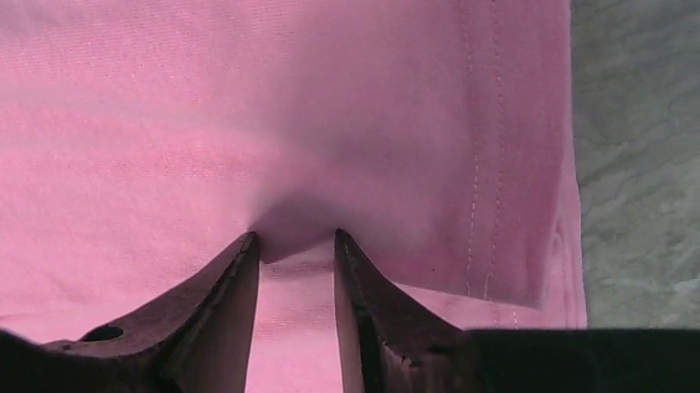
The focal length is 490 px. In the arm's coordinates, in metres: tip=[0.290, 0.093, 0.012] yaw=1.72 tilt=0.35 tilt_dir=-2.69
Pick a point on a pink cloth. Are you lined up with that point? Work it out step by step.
Pink cloth: at (287, 65)
Where the gripper would land: (297, 237)
Gap right in the picture ≈ -0.002 m
Gap up in the picture ≈ 0.055 m
Picture right, in the arm's axes = (cos(yaw), sin(yaw)) = (cos(1.72), sin(1.72)) = (-0.149, 0.989)
Picture up, in the arm's axes = (-sin(yaw), cos(yaw)) = (-0.989, -0.149)
Move = gap right * picture right + gap up * picture up = -0.002 * (-0.149, 0.989) + 0.055 * (-0.989, -0.149) = (-0.054, -0.010) m
Goal = tip + move = (0.290, 0.093) + (-0.054, -0.010) = (0.236, 0.083) m
Length of the move = sqrt((-0.054)^2 + (-0.010)^2) = 0.055 m
Lined up (within 0.02 m)? 0.055 >= 0.02, so no
